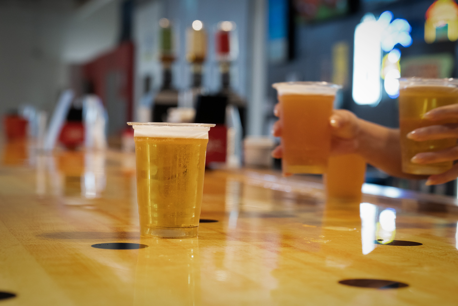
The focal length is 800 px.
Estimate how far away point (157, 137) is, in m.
0.871
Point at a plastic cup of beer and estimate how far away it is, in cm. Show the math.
Pixel: (169, 177)
Edge pixels: (168, 237), (171, 124)
Size in the image = sqrt((171 - 168)^2 + (237 - 124)^2) = 113 px
Actual size ≈ 12.4 cm
Distance = focal length * actual size / size in the image = 800 * 12.4 / 113 = 87.8 cm
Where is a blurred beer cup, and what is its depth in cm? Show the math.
Pixel: (306, 125)
Edge pixels: (304, 172), (307, 81)
Size in the image = sqrt((307 - 304)^2 + (172 - 81)^2) = 91 px
Actual size ≈ 11.8 cm
Distance = focal length * actual size / size in the image = 800 * 11.8 / 91 = 103.7 cm
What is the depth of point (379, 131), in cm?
114.5
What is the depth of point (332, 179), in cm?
112.2
